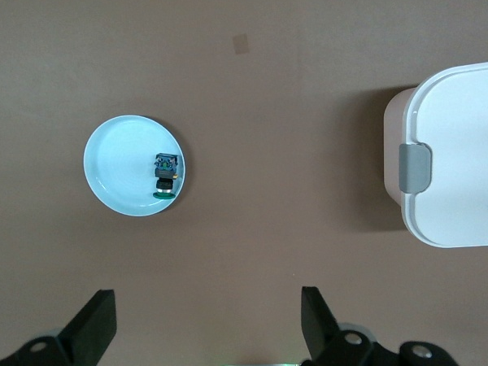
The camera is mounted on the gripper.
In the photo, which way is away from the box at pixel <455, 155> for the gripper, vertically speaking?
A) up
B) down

B

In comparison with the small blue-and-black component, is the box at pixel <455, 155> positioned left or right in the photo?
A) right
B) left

A

